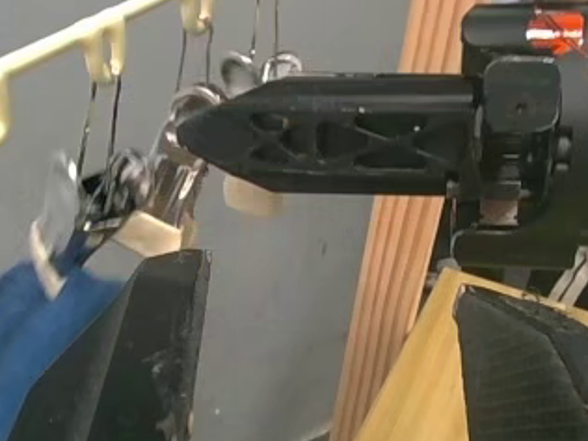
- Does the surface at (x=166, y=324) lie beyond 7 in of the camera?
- No.
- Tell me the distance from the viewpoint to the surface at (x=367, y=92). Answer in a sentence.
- The distance between the lens and the surface at (x=367, y=92) is 6.5 in.
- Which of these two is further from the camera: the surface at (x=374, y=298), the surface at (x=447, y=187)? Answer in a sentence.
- Of the surface at (x=374, y=298) and the surface at (x=447, y=187), the one with the larger depth is the surface at (x=374, y=298).
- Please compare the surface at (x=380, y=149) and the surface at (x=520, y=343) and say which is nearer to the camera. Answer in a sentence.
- Looking at the surface at (x=380, y=149) and the surface at (x=520, y=343), what sits nearer the lens is the surface at (x=520, y=343).
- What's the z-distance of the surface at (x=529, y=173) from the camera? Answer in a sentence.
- In camera coordinates, the surface at (x=529, y=173) has a depth of 6.3 in.
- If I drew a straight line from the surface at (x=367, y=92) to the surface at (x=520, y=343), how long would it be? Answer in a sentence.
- The straight-line distance between the surface at (x=367, y=92) and the surface at (x=520, y=343) is 3.6 in.
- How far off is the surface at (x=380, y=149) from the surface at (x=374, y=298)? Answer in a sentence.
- The direct distance between the surface at (x=374, y=298) and the surface at (x=380, y=149) works out to 15.0 in.
